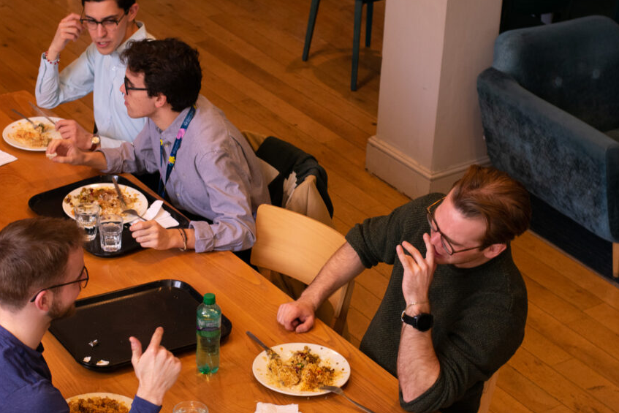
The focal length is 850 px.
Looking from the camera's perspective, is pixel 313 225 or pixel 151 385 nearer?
pixel 151 385

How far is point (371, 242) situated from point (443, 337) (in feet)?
1.31

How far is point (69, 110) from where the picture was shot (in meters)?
5.20

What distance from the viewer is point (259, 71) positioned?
19.0 feet

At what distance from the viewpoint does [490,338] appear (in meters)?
2.04

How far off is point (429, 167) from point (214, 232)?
203 cm

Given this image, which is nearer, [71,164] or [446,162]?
[71,164]

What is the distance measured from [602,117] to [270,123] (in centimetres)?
189

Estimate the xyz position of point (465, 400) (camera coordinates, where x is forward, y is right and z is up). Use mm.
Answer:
(2210, 406, -504)

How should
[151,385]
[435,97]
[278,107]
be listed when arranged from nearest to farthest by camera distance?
[151,385] < [435,97] < [278,107]

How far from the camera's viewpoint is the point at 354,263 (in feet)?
8.11

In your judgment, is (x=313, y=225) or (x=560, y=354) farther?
(x=560, y=354)

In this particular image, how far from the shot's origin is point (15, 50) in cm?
591

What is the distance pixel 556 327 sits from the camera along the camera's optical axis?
362cm

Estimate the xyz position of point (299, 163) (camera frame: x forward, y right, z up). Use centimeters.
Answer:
(296, -3, 15)

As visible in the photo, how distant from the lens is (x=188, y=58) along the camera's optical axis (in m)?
2.81

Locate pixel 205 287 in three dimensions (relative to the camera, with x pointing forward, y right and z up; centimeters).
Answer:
(245, -30, -24)

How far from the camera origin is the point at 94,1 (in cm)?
327

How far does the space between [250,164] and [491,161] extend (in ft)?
6.18

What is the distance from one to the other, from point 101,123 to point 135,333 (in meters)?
1.49

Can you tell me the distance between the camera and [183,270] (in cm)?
251

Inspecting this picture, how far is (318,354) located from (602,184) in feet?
6.54

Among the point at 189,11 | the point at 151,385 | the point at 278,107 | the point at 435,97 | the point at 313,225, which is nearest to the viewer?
the point at 151,385
